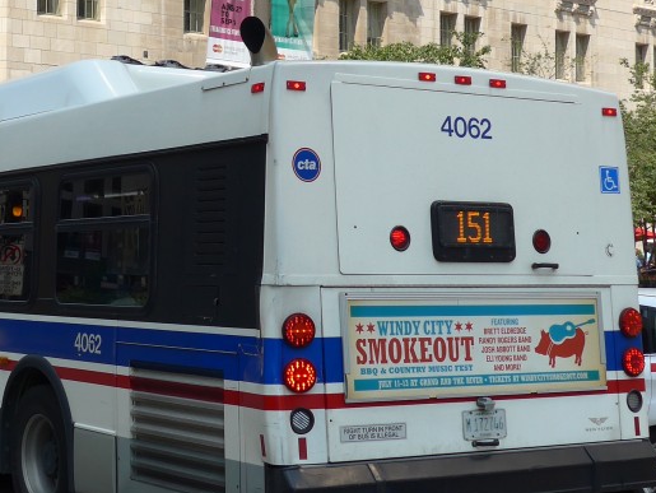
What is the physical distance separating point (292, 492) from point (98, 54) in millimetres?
29075

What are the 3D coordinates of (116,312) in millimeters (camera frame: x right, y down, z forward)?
(-1360, 428, 8710)

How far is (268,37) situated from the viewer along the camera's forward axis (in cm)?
1490

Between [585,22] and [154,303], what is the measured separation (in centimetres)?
4487

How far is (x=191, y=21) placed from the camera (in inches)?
1501

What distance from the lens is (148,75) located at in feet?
34.1

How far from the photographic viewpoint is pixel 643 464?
8.74 m

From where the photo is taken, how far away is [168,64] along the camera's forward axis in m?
11.5

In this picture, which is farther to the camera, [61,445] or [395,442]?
[61,445]

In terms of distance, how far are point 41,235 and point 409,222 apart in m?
3.04

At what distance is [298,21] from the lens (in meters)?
37.8

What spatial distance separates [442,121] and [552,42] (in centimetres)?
4258

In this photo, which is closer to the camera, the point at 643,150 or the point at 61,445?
the point at 61,445

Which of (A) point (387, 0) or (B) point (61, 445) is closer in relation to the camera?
(B) point (61, 445)

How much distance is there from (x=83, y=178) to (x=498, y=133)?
2.81 m

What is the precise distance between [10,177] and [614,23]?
4513 centimetres

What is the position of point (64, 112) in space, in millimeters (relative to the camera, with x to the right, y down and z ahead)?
(-1857, -942, 9467)

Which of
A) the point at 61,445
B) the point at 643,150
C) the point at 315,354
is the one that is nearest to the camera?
the point at 315,354

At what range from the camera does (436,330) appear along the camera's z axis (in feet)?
26.3

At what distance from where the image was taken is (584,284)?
28.6 feet

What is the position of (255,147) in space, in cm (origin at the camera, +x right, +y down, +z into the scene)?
(-41, -56, 764)

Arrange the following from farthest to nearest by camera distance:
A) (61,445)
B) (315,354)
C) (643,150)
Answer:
(643,150), (61,445), (315,354)

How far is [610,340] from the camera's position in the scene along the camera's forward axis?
8816 mm
